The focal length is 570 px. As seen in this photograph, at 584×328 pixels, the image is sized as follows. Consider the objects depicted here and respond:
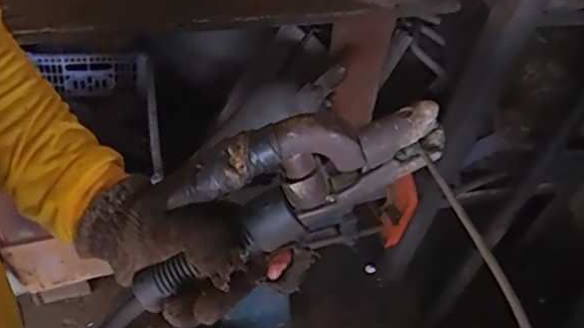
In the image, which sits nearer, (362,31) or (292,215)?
(292,215)

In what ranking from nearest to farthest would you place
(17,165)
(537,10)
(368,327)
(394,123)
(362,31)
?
1. (394,123)
2. (17,165)
3. (537,10)
4. (362,31)
5. (368,327)

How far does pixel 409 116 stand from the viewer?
1.115ft

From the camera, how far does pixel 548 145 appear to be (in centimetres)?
110.5

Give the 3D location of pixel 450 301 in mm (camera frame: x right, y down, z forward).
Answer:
(368, 323, 1333)

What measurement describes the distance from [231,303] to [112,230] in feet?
0.320

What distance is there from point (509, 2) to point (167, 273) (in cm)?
70.4

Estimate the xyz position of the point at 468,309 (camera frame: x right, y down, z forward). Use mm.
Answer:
(397, 331, 1292)

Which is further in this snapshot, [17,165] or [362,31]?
[362,31]

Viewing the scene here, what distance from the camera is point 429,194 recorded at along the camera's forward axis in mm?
1277

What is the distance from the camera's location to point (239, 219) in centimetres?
36.6

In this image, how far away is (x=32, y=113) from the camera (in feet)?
1.315

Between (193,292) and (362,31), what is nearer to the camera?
(193,292)

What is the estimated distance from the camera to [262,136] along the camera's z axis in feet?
1.102

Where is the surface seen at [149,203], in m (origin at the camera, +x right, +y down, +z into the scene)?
(-0.091, 0.026, 0.359)

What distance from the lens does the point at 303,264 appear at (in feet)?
1.282

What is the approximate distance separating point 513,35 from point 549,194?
0.569m

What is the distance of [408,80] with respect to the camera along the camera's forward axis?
1.281 meters

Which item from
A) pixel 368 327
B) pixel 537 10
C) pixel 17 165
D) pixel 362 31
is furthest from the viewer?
pixel 368 327

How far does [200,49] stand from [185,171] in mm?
1243

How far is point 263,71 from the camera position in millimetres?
1424

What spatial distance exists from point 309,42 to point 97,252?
2.640 ft

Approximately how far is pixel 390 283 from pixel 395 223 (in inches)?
14.51
